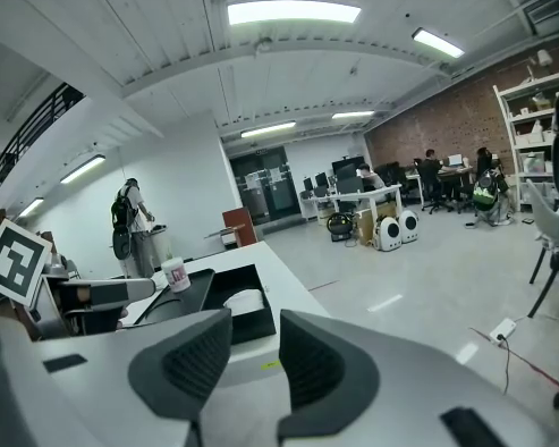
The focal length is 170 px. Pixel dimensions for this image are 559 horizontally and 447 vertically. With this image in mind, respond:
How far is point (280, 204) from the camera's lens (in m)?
4.70

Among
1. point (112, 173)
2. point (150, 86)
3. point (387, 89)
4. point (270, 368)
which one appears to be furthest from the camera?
point (387, 89)

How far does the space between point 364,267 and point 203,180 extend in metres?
2.87

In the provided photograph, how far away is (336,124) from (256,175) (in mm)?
2748

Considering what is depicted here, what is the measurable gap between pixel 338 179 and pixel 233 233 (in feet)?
7.16

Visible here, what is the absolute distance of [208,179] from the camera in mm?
2887

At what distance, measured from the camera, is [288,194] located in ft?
15.45

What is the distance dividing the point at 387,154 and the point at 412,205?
6.137ft

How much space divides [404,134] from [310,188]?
3.16 m

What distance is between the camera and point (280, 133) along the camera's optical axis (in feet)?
14.14

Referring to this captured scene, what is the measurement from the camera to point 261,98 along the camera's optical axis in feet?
9.51

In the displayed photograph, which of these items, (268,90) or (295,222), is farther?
(295,222)

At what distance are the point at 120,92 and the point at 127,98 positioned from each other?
0.12 meters

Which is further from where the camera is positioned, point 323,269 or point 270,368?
point 323,269

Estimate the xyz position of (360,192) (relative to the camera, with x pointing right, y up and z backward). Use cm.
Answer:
(124.6, 47.8, -255.2)

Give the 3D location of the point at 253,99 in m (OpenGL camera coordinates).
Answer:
(-0.437, 2.389, -2.849)

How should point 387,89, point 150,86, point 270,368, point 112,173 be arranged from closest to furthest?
point 270,368
point 150,86
point 112,173
point 387,89

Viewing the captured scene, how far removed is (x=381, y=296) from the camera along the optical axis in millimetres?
1359

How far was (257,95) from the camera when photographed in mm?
2786

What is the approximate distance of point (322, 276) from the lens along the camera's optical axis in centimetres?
200.7

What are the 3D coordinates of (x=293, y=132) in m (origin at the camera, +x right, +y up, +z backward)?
(0.415, 2.482, -4.388)

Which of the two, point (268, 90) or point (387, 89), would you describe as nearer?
point (268, 90)

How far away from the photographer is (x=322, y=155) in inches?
190.86
